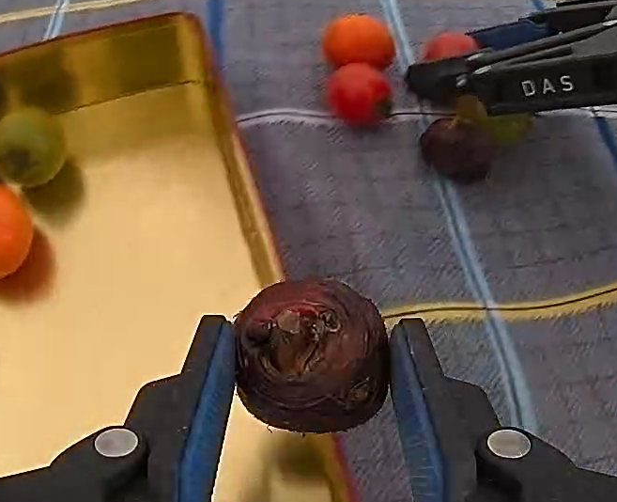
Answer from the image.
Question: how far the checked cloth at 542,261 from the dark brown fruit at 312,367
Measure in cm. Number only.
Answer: 16.7

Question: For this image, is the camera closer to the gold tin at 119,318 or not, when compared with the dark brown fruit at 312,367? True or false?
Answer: False.

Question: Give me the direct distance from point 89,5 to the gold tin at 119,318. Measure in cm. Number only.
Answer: 21.1

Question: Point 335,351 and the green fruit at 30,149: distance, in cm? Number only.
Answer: 18.1

